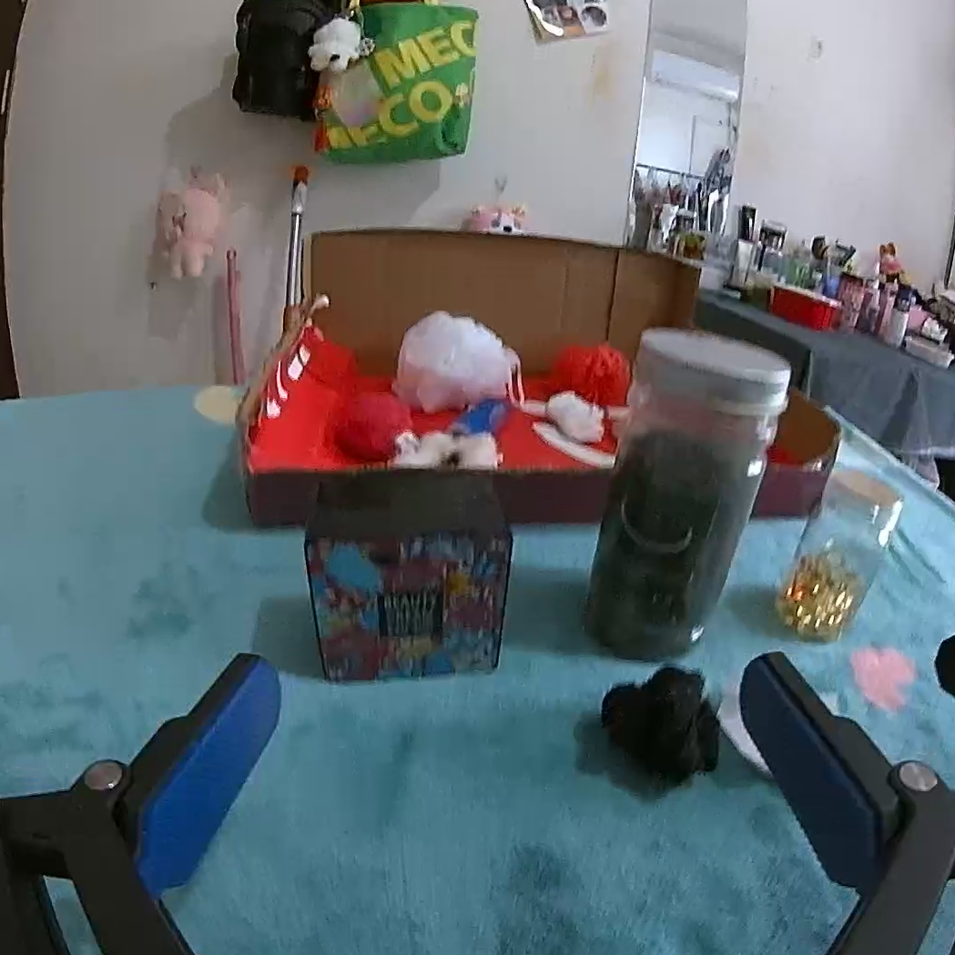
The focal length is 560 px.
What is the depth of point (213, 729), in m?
0.08
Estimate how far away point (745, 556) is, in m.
0.30
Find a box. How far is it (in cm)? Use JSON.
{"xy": [408, 558], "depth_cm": 17.8}
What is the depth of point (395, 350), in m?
0.49
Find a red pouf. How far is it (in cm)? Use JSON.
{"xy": [372, 419], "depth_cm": 34.4}
